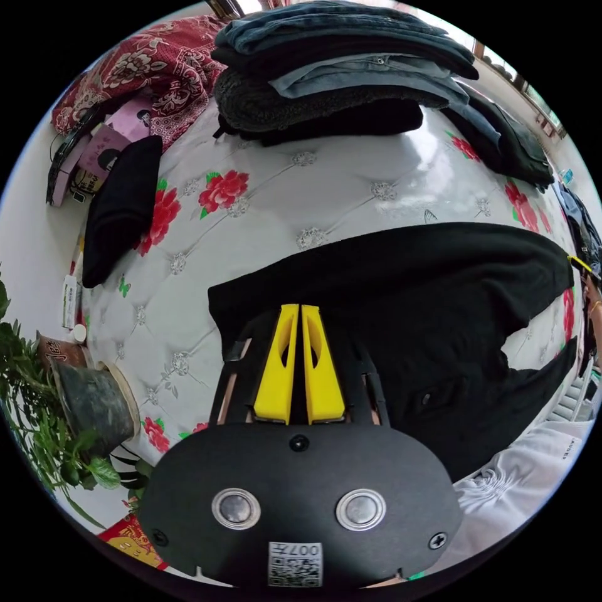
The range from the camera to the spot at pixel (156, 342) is 24 cm.
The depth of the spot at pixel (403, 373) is 19 cm.
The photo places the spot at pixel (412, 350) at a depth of 19 cm.
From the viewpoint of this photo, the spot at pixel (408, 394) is 19 cm away.
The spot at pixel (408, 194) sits 21 cm from the camera.
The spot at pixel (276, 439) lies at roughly 5 cm from the camera.
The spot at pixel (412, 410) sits 18 cm from the camera.
